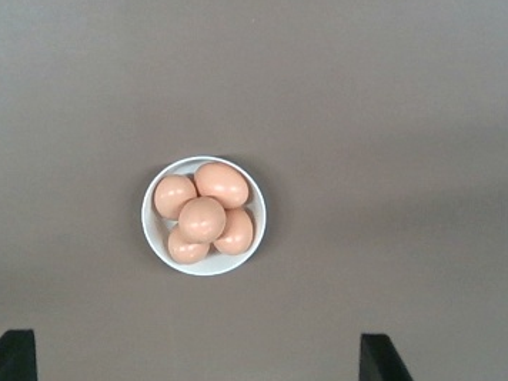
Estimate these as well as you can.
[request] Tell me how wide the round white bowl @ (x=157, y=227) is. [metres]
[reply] Probably around 0.119 meters.
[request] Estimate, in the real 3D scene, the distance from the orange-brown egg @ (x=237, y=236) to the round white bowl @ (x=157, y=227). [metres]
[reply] ~0.082 meters
